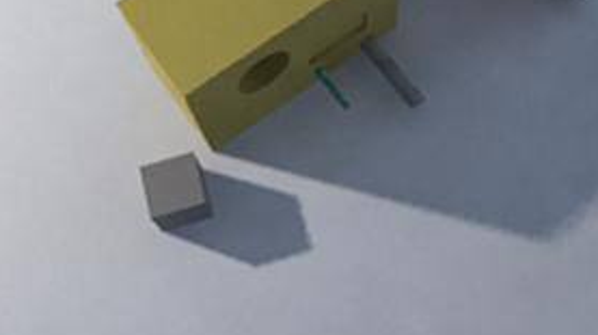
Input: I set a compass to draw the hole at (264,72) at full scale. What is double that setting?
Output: 38 mm.
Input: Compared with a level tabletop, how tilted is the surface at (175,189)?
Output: 0 deg.
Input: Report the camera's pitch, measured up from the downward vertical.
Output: 18 deg.
